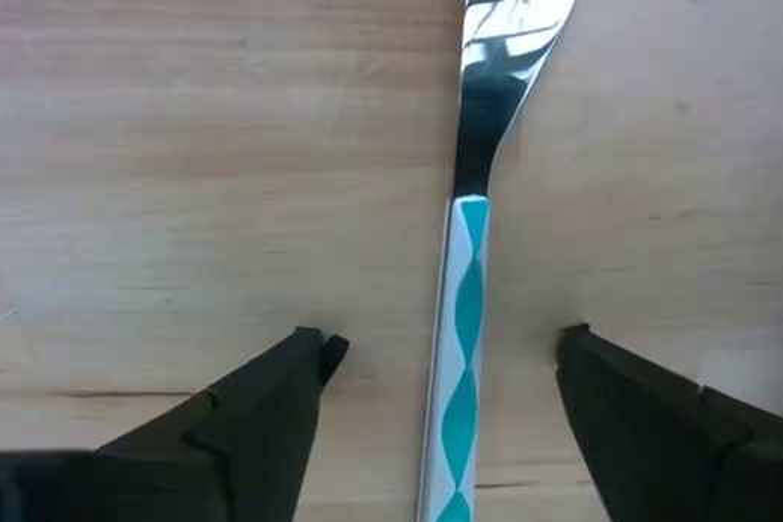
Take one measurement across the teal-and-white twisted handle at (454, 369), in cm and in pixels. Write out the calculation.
Actual span ≈ 1.0 cm
Edge pixels: (433, 368), (480, 372)
Span in the image = √((480 - 433)² + (372 - 368)²) = 47 px
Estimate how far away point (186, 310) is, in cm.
10.1
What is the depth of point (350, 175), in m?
0.09
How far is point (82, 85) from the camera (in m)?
0.08
